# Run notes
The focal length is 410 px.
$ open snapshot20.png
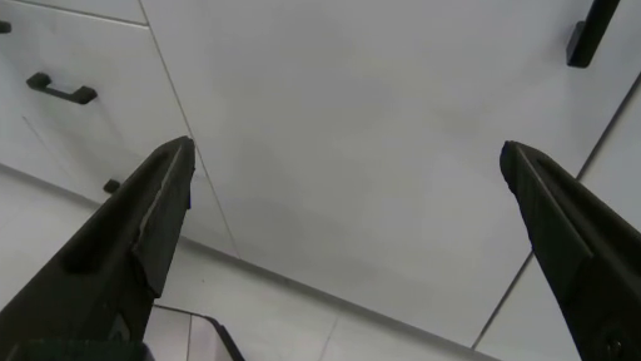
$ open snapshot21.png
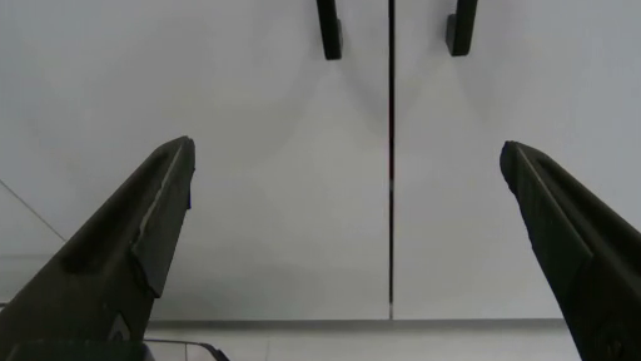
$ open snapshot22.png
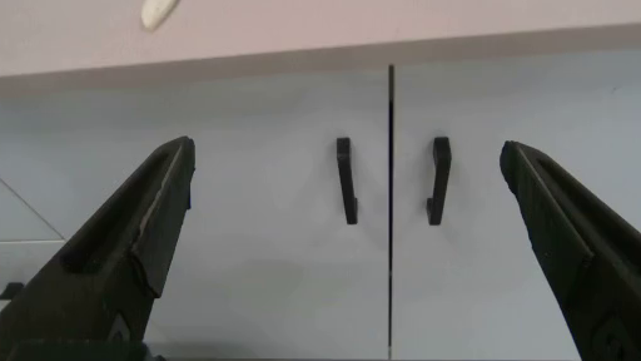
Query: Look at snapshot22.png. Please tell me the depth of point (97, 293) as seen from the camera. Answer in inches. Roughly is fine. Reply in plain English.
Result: From where the picture was taken, point (97, 293) is about 3 inches away.
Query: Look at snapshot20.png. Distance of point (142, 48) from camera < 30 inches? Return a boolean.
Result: true
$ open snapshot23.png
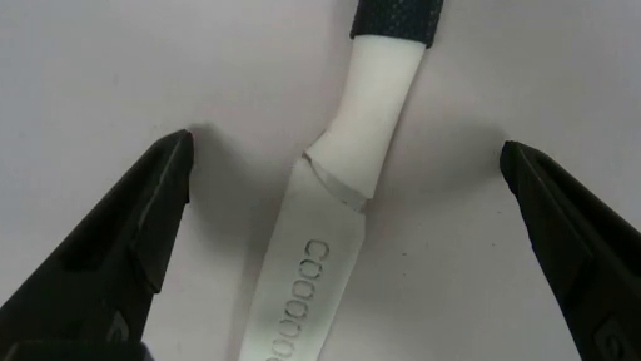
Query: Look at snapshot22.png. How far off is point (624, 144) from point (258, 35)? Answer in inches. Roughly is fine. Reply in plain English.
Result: Point (258, 35) and point (624, 144) sit about 12 inches from each other.
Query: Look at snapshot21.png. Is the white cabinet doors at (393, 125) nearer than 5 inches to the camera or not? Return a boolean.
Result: false
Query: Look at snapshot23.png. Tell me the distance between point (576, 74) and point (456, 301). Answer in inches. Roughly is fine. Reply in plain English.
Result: The vector from point (576, 74) to point (456, 301) has a length of 4 inches.
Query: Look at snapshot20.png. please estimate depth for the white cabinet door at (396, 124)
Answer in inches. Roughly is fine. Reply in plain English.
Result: Seen from the camera, the white cabinet door at (396, 124) lies at a depth of 14 inches.
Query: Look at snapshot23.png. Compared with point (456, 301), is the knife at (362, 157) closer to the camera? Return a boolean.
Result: true
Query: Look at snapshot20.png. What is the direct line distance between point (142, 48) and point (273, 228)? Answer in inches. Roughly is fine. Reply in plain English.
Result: The distance separating point (142, 48) and point (273, 228) is roughly 12 inches.
